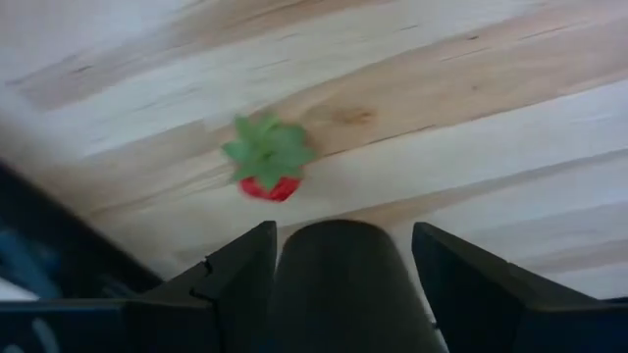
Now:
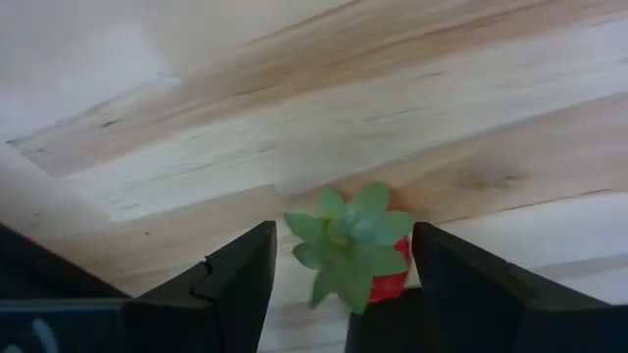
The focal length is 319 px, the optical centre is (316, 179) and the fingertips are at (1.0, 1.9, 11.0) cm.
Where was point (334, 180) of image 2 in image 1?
[244, 116]
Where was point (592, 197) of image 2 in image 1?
[425, 132]
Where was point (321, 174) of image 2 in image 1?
[234, 110]
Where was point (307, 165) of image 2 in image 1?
[223, 103]
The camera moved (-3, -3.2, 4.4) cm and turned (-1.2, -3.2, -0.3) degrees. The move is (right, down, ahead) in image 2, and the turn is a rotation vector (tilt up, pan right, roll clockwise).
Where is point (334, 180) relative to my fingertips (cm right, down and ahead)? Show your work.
Same point in image 1: (244, 116)
Lens distortion: small
Without the rotation = (244, 116) rotated by (1.2, 3.2, 0.3) degrees = (263, 109)
Disparity in x = 263 − 334 = -71 px
Pixels from centre = 263 − 316 = -53 px
Depth = (focal length × move right − pixels from centre × move ahead) ÷ disparity = (319 × (-3) − (-53) × 4.4) ÷ (-71) = (-957 − (-233.2)) ÷ (-71) = -723.8 ÷ (-71) = 10.2 cm
Right of the camera = (x − centre x) × depth ÷ focal length = (334 − 316) × 10.2 ÷ 319 = 0.6 cm
Down from the camera = (y − centre y) × depth ÷ focal length = (180 − 179) × 10.2 ÷ 319 = 0.0 cm
Offset = (right, down, depth) − fingertips = (0.6, 0.0, 10.2) − (1.0, 1.9, 11.0) = (-0.4, -1.9, -0.8) cm
Between the fingers? no
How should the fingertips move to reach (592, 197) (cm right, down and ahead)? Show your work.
Same point in image 1: (425, 132)
Lens distortion: small
Without the rotation = (425, 132) rotated by (1.2, 3.2, 0.3) degrees = (446, 125)
Disparity in x = 446 − 592 = -146 px
Pixels from centre = 446 − 316 = 130 px
Depth = (focal length × move right − pixels from centre × move ahead) ÷ disparity = (319 × (-3) − 130 × 4.4) ÷ (-146) = (-957 − 572) ÷ (-146) = -1529 ÷ (-146) = 10.5 cm
Right of the camera = (x − centre x) × depth ÷ focal length = (592 − 316) × 10.5 ÷ 319 = 9.1 cm
Down from the camera = (y − centre y) × depth ÷ focal length = (197 − 179) × 10.5 ÷ 319 = 0.6 cm
Offset = (right, down, depth) − fingertips = (9.1, 0.6, 10.5) − (1.0, 1.9, 11.0) = (8.1, -1.3, -0.5) cm
Between the fingers? no
